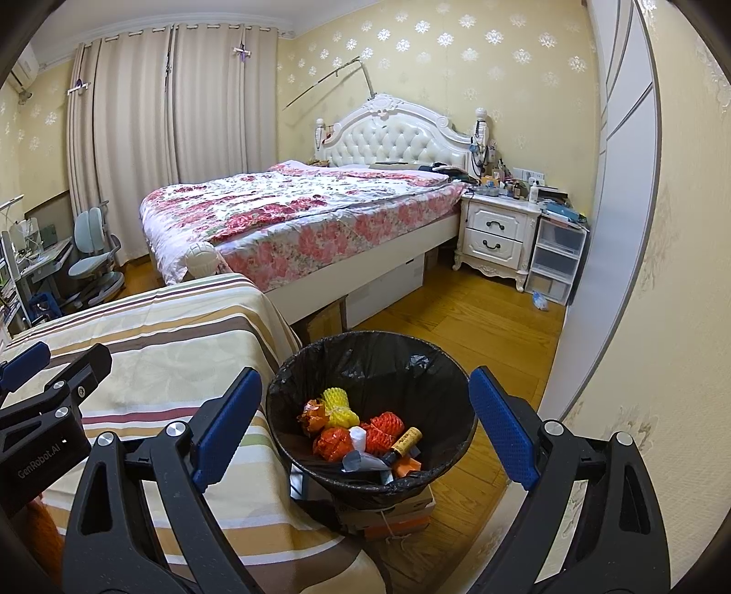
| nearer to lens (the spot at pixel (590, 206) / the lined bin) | the lined bin |
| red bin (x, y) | not found |
